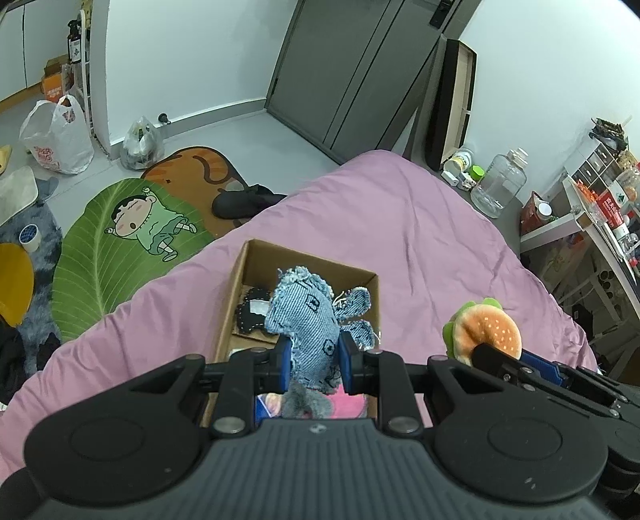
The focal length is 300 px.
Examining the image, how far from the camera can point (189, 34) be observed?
83.9 centimetres

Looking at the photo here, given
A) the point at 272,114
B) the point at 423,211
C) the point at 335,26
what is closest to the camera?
the point at 423,211

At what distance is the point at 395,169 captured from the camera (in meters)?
0.653

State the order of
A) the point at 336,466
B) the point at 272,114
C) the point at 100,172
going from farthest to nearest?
1. the point at 272,114
2. the point at 100,172
3. the point at 336,466

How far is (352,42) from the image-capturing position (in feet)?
3.474

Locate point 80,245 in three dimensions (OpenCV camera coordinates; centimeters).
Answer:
(-78.4, -7.0, 75.3)

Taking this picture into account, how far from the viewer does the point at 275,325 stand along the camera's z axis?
0.453 ft

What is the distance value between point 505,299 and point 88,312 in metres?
1.074

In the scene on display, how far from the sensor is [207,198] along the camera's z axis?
1.048 meters

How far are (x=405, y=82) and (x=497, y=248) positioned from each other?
83.9 centimetres

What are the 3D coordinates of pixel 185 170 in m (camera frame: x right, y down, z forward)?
(-0.542, -0.394, 1.090)

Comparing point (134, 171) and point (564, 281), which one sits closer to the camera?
point (564, 281)

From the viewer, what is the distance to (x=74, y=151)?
2.639 ft

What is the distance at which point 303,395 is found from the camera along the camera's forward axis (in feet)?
0.856

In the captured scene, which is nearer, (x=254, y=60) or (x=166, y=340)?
(x=166, y=340)

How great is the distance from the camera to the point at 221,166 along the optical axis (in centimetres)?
117.5

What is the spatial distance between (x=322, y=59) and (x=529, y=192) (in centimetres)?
111.6

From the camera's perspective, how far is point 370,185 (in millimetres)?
587

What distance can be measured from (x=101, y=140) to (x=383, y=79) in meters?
1.279

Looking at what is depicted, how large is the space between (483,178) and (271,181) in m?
0.849

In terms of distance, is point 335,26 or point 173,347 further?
point 335,26

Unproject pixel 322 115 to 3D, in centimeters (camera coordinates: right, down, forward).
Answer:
(2.3, -77.5, 138.4)

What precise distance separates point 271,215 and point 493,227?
21.69 inches
